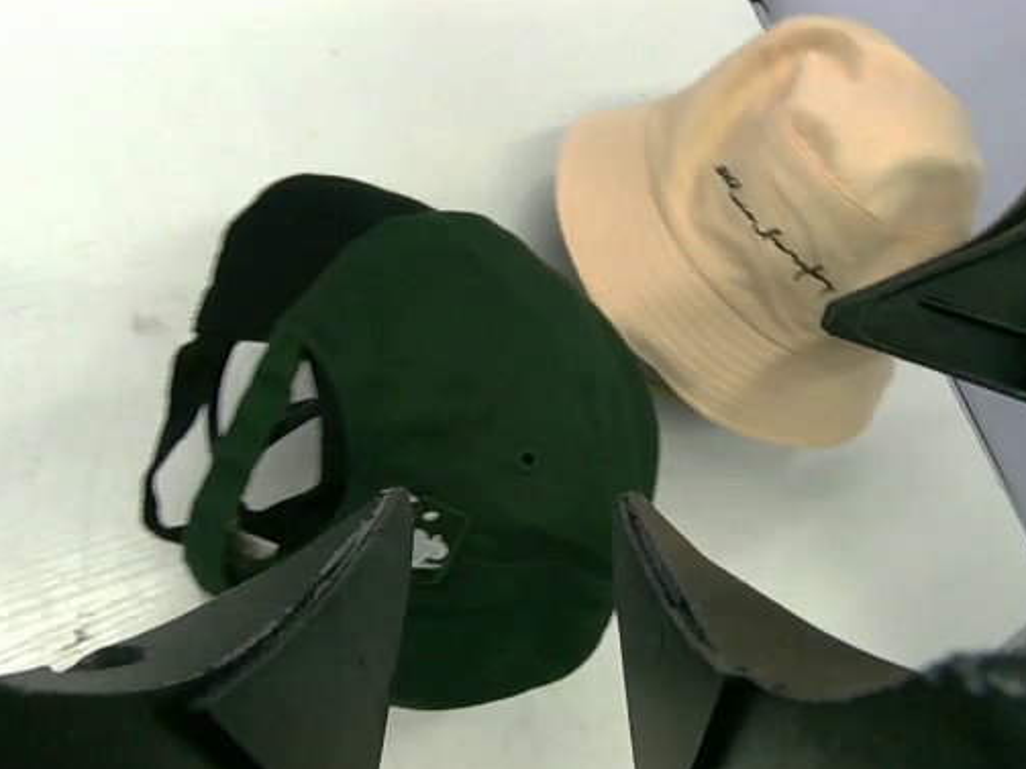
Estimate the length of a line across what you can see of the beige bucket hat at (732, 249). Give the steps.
Real span ≈ 21.2 cm
Edge pixels: (662, 380), (855, 23)
Apparent span = √((855 − 662)² + (380 − 23)²) = 406 px
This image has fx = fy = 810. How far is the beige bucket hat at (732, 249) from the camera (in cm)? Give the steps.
Distance = focal length × real span ÷ apparent span = 810 × 21.2 ÷ 406 = 42.3 cm
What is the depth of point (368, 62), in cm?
56.8
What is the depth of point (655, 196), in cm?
46.6
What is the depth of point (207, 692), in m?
0.062
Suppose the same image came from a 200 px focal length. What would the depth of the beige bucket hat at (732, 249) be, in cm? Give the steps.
Distance = focal length × real span ÷ apparent span = 200 × 21.2 ÷ 406 = 10.4 cm
